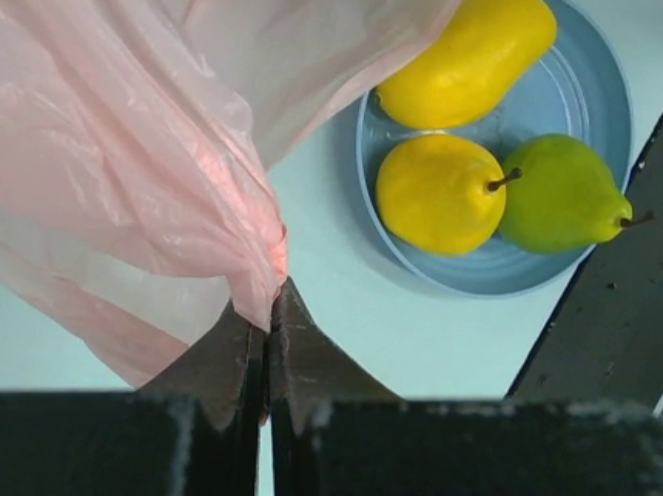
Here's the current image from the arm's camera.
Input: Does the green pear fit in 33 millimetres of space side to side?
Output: nope
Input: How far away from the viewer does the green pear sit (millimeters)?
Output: 339 millimetres
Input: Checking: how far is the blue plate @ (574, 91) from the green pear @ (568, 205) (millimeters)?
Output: 111 millimetres
